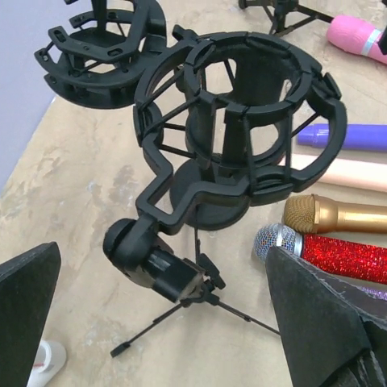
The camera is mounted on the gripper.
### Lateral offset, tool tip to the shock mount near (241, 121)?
The left-right offset of the shock mount near (241, 121) with respect to the end effector is 0.03 m to the right.

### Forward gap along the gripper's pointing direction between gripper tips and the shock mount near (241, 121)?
Ignoring sideways offset, the shock mount near (241, 121) is ahead of the fingertips along the gripper's axis by 0.03 m.

